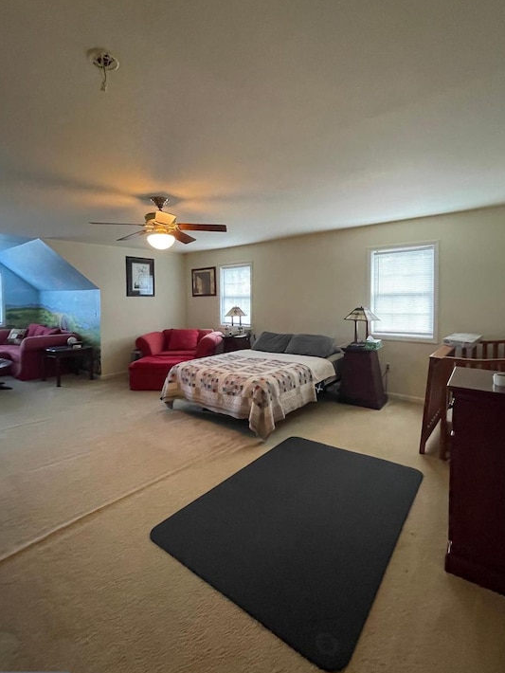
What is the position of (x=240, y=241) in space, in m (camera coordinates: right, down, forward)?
(-0.22, -1.69, 5.58)

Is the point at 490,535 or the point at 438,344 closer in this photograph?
the point at 490,535

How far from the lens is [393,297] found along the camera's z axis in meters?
4.54

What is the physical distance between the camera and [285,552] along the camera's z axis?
194 centimetres

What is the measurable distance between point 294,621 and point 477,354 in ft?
11.6

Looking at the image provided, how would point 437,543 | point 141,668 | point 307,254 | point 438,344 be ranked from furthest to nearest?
1. point 307,254
2. point 438,344
3. point 437,543
4. point 141,668

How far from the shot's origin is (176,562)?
1.85 m

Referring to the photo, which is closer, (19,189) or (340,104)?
(340,104)

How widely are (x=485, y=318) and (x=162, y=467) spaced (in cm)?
387

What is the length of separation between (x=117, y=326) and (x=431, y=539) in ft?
18.0

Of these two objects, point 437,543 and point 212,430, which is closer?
point 437,543

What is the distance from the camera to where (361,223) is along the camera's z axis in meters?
4.40

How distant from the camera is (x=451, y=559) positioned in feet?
5.97

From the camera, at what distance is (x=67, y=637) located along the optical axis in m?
1.44

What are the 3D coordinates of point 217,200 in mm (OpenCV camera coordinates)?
(-370, -1433, 3289)

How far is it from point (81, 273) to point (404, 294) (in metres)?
5.09

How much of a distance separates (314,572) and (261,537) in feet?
1.16

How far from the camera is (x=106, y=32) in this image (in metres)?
1.15

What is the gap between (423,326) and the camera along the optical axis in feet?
14.3

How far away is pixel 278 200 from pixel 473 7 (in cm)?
229

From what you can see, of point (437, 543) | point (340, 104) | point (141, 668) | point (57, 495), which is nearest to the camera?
point (141, 668)

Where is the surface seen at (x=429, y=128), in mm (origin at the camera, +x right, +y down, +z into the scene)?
(1070, -1266, 1914)

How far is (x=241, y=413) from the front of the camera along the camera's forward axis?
3.43 meters
